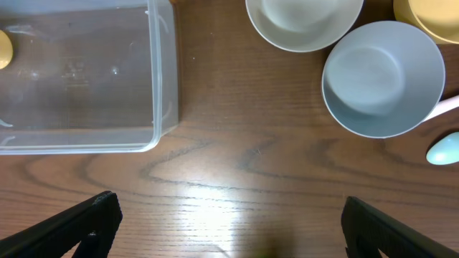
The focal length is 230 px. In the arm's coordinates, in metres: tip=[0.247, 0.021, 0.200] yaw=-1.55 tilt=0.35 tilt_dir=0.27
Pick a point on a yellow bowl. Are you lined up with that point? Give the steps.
Yellow bowl: pixel (432, 14)
Spot straight below the gripper: (242, 141)
Error right in the picture ≈ 0.216 m
Error up in the picture ≈ 0.153 m
Picture right, in the arm's axes = (cos(yaw), sin(yaw)) = (cos(-1.55), sin(-1.55)) = (0.021, -1.000)
Picture up, in the arm's axes = (-sin(yaw), cos(yaw)) = (1.000, 0.021)
Move = error right × picture right + error up × picture up = 0.216 × (0.021, -1.000) + 0.153 × (1.000, 0.021) = (0.158, -0.213) m
Target = tip + move = (0.247, 0.021) + (0.158, -0.213) = (0.405, -0.192) m
Distance to move = √(0.158² + (-0.213)²) = 0.265 m
Lined up (within 0.02 m)? 0.265 ≥ 0.02, so no
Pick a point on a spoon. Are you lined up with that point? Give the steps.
Spoon: pixel (442, 155)
Spot straight below the gripper: (242, 141)
Error right in the picture ≈ 0.239 m
Error up in the picture ≈ -0.010 m
Picture right, in the arm's axes = (cos(yaw), sin(yaw)) = (cos(-1.55), sin(-1.55)) = (0.021, -1.000)
Picture up, in the arm's axes = (-sin(yaw), cos(yaw)) = (1.000, 0.021)
Move = error right × picture right + error up × picture up = 0.239 × (0.021, -1.000) + (-0.010) × (1.000, 0.021) = (-0.005, -0.239) m
Target = tip + move = (0.247, 0.021) + (-0.005, -0.239) = (0.242, -0.218) m
Distance to move = √((-0.005)² + (-0.239)²) = 0.239 m
Lined up (within 0.02 m)? 0.239 ≥ 0.02, so no
